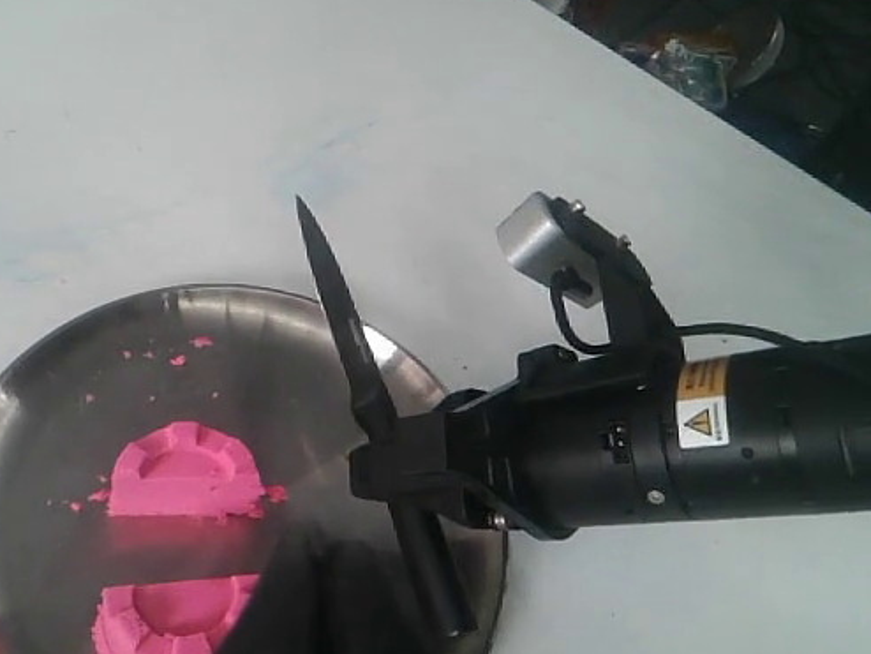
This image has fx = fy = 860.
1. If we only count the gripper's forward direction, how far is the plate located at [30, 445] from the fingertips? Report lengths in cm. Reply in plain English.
28.0 cm from the fingertips.
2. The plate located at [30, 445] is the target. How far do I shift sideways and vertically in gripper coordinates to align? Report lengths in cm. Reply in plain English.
You'd move 13.6 cm to the left and 10.9 cm down.
